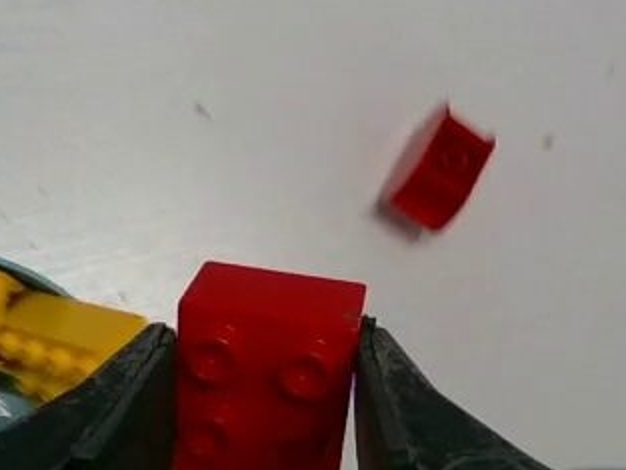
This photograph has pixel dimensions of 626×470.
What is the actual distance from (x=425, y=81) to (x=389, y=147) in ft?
0.158

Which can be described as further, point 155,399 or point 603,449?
point 603,449

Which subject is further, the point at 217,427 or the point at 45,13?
the point at 45,13

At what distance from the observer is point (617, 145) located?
484mm

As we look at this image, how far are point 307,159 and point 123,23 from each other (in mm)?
116

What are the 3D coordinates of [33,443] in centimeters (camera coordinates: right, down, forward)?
(-3.2, 2.3, 8.7)

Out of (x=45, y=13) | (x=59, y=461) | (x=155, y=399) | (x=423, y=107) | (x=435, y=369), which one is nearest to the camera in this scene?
(x=59, y=461)

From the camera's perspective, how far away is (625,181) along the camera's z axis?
480 mm

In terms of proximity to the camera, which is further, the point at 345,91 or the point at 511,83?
the point at 511,83

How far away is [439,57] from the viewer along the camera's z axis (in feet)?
1.493

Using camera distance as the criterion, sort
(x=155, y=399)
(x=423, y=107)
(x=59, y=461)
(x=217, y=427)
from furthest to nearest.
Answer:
(x=423, y=107) → (x=217, y=427) → (x=155, y=399) → (x=59, y=461)

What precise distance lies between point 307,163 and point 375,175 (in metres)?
0.038

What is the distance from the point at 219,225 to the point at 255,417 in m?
0.256

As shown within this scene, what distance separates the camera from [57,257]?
1.181 ft

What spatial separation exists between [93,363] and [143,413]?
136mm

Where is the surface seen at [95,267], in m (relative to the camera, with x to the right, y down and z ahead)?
(-0.102, 0.015, 0.364)

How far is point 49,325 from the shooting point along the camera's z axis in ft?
0.830

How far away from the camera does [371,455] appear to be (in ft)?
0.354

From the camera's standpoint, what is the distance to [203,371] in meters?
0.134

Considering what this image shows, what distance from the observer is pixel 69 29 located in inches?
15.22

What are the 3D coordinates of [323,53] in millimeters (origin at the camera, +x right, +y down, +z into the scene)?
(5, -99, 430)

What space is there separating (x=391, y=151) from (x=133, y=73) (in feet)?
0.466

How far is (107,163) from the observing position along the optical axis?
378 mm
